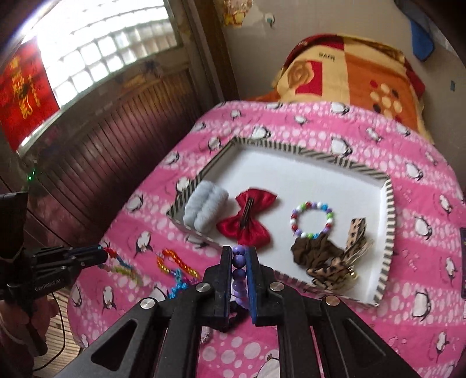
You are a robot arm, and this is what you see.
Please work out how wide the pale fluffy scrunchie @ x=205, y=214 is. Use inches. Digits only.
2.1
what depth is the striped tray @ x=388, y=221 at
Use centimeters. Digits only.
19.4
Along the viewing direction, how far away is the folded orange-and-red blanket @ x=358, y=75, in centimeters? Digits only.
33.8
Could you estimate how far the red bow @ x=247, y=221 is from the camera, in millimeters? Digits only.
261
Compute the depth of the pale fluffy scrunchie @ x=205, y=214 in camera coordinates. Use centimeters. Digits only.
25.9
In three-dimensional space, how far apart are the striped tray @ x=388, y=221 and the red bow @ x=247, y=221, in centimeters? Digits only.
22.2
